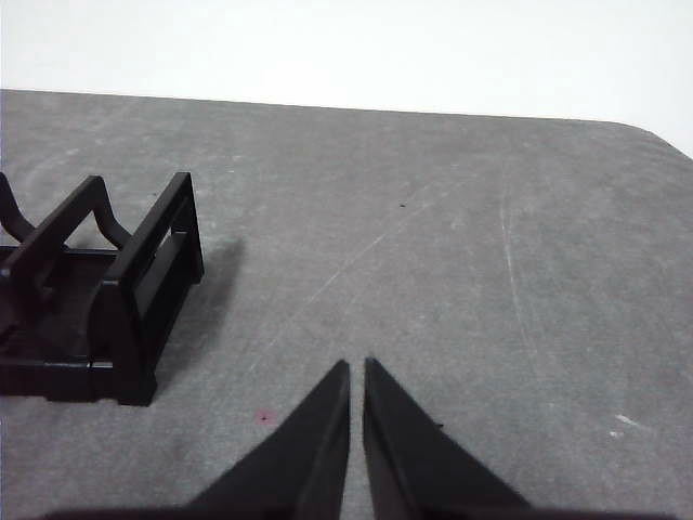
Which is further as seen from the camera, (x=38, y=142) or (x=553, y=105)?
(x=553, y=105)

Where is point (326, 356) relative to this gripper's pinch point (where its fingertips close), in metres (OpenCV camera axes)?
(-0.018, 0.029, 0.165)

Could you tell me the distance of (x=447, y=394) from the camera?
0.881 feet

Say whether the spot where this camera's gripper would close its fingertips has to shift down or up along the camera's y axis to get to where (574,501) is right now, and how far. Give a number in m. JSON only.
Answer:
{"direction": "down", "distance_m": 0.080}

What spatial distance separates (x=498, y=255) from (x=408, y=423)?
323 mm

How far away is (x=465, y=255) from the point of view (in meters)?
0.388

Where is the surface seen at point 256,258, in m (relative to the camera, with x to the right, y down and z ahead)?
(-0.075, 0.000, 0.370)

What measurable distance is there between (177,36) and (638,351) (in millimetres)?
632

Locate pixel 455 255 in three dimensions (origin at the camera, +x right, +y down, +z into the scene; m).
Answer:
(0.080, -0.003, 0.388)

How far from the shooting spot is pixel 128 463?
0.225 meters

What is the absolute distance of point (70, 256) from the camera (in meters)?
0.328

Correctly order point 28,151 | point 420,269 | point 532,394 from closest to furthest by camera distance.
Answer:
1. point 532,394
2. point 420,269
3. point 28,151

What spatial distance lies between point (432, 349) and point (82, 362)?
0.190 meters

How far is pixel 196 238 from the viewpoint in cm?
32.7

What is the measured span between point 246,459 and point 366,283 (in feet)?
0.902

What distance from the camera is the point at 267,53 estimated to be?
25.62 inches

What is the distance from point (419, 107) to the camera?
27.00 inches

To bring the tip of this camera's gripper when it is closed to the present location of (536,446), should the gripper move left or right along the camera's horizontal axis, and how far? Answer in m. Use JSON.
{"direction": "right", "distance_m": 0.089}

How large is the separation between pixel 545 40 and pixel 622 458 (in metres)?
0.561

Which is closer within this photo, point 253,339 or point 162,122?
point 253,339

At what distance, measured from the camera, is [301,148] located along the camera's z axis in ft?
1.824

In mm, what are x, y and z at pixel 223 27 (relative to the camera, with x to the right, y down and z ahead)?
(-170, -299, 634)

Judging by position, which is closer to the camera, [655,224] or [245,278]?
[245,278]

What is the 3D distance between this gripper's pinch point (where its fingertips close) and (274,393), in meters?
0.153

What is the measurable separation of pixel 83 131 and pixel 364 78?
35.3cm

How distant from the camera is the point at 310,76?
666mm

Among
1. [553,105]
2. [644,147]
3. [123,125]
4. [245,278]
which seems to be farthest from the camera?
[553,105]
